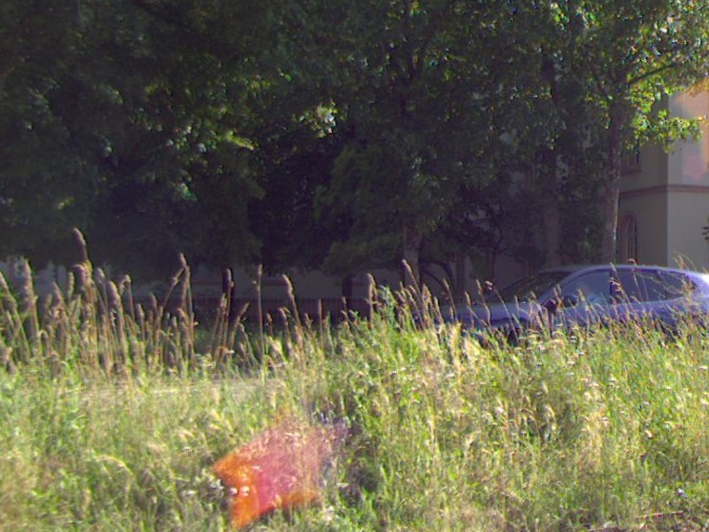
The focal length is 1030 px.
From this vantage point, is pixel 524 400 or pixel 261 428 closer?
pixel 261 428

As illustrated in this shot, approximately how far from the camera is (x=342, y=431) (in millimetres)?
5875

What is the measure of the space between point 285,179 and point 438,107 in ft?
60.9

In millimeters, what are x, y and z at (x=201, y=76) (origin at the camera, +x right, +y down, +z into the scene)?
(-3764, -4666, 27762)

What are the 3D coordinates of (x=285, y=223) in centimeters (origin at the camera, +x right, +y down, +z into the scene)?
(-259, -163, 4249)

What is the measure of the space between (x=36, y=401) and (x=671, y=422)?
3436 millimetres

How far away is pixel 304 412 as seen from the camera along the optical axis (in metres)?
5.24

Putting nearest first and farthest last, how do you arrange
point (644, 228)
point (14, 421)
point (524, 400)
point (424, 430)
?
1. point (14, 421)
2. point (424, 430)
3. point (524, 400)
4. point (644, 228)

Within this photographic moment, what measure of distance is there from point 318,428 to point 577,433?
1.59 m

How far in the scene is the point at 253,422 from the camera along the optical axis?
217 inches

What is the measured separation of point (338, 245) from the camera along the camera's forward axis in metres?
35.6

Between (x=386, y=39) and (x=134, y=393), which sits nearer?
(x=134, y=393)

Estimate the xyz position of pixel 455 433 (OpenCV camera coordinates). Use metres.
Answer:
(0.59, 0.93, 6.00)

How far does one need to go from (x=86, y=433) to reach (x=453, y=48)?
2095 cm

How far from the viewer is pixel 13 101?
22977 mm

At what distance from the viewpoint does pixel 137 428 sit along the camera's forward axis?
17.0 feet

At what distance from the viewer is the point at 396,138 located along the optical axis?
22.6 meters

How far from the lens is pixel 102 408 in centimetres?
580

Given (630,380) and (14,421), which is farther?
(630,380)

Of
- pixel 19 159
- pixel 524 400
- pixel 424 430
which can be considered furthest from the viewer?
pixel 19 159

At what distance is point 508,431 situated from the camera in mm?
5962

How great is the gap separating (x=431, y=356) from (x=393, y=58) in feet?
60.2

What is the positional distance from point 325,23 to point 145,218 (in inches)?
377
